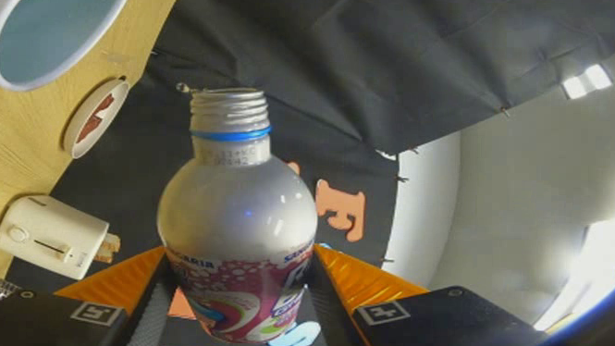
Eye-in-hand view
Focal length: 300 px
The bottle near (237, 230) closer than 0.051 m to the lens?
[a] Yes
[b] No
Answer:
b
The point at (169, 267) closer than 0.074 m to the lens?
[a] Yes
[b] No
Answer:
b
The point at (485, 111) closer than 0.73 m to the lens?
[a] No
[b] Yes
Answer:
a
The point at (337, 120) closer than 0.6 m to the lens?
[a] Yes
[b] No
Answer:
b
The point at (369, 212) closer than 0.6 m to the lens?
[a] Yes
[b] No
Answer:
b
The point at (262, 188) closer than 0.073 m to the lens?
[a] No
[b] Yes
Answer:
a
